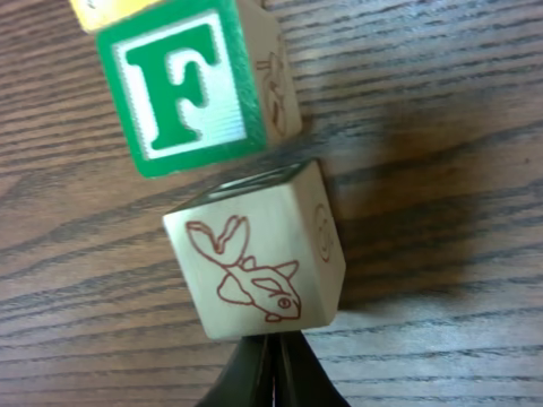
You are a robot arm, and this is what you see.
Query: The surface at (178, 28) and the surface at (98, 208): distance (millimetres)?
Result: About 76 mm
Query: Estimate the distance that separates the fish block at (251, 266) and the surface at (157, 328). Answer in millimetres.
Result: About 71 mm
Query: Of the surface at (157, 328) and the surface at (256, 117), which lies nearer to the camera?
Result: The surface at (256, 117)
Query: What's the camera depth reading for the fish block at (251, 266) (millimetres)?
Result: About 74 mm
